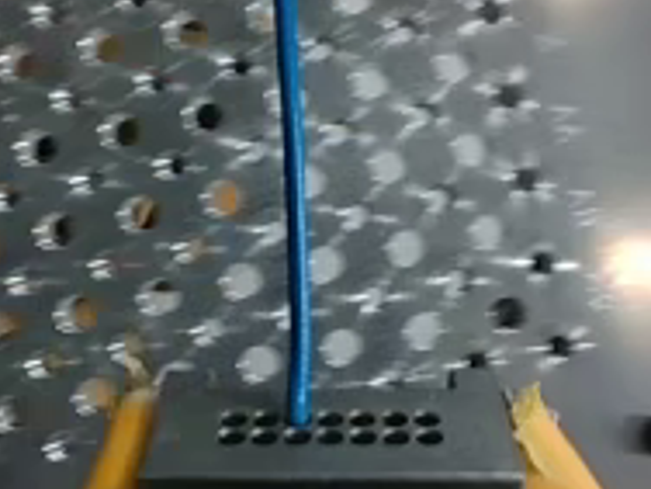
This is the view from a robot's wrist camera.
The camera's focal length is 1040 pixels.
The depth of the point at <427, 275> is 0.245m.
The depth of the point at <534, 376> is 0.245m.
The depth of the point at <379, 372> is 0.245m.
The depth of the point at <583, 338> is 0.245m.
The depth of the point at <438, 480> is 0.108m.
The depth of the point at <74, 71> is 0.245m.
